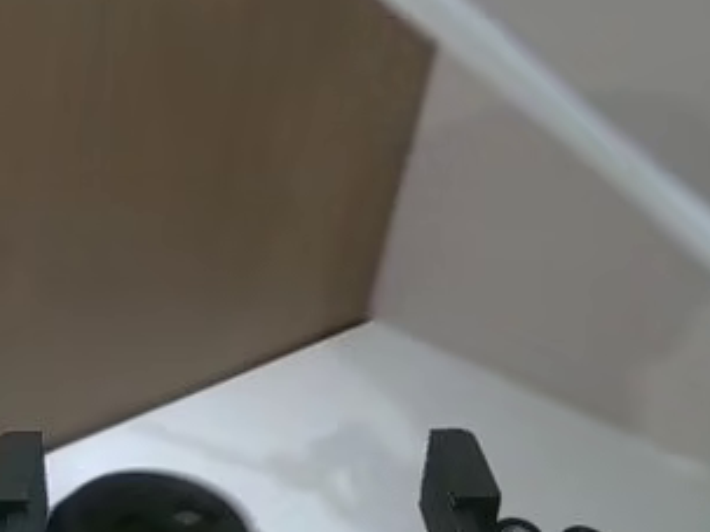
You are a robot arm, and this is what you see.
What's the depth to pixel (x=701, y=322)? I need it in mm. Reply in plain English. Pixel (x=701, y=322) is at a depth of 761 mm.
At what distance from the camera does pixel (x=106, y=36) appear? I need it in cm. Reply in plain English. Seen from the camera, pixel (x=106, y=36) lies at a depth of 46.2 cm.
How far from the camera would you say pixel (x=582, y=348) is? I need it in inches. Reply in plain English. Relative to the camera, pixel (x=582, y=348) sits at a depth of 32.0 in.
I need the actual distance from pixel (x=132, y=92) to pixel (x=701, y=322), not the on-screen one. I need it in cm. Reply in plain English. The straight-line distance between pixel (x=132, y=92) and pixel (x=701, y=322) is 48.9 cm.
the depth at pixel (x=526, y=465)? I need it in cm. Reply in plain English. The camera sees pixel (x=526, y=465) at a depth of 70.9 cm.
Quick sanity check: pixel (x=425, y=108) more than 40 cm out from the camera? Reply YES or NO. YES
